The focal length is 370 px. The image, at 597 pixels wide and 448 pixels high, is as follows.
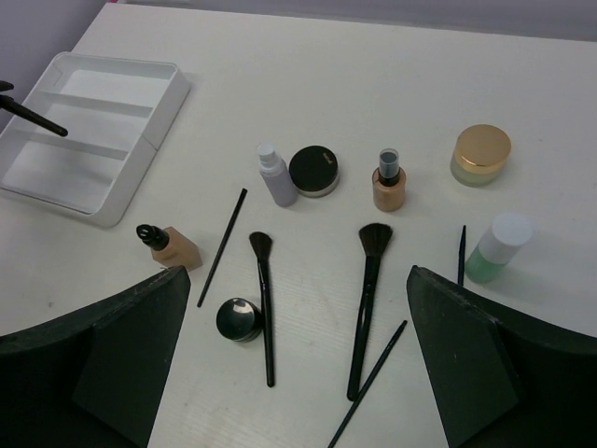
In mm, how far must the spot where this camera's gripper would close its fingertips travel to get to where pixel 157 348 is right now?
58

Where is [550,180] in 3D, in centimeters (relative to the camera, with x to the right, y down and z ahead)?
(28.8, -4.7, 41.0)

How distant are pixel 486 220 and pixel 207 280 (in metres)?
0.333

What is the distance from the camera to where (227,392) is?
398 millimetres

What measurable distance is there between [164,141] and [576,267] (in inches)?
21.62

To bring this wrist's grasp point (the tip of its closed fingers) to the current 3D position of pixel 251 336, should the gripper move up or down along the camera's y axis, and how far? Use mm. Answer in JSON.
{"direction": "down", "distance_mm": 102}

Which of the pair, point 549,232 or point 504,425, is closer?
point 504,425

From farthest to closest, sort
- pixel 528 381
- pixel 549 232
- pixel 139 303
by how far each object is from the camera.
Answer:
pixel 549 232
pixel 139 303
pixel 528 381

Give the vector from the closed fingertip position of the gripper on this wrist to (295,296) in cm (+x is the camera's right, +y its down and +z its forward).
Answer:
(0.0, 6.4, 27.4)

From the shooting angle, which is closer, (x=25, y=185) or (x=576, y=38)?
(x=576, y=38)

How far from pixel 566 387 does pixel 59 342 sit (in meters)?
0.093

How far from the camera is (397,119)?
19.15 inches

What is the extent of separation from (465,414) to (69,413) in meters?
0.095

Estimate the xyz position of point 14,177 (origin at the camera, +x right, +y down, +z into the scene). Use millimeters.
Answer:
(-466, -74, 603)

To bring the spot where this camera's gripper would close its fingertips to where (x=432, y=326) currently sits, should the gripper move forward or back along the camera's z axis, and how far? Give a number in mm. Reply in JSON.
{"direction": "back", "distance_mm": 29}

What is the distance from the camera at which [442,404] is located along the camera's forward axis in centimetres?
11.2

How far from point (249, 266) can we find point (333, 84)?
0.290 metres

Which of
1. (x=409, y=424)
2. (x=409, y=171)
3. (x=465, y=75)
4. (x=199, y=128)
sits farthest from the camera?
(x=199, y=128)

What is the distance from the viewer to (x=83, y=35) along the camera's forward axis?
730 millimetres

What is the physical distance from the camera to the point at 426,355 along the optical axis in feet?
0.412

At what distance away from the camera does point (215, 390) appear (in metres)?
0.401

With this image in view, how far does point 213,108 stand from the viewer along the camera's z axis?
0.568m

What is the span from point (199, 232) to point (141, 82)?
1.048 feet

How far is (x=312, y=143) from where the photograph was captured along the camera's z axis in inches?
19.76

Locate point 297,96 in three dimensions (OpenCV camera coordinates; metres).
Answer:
(0.003, -0.185, 0.540)

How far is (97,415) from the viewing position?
0.276ft
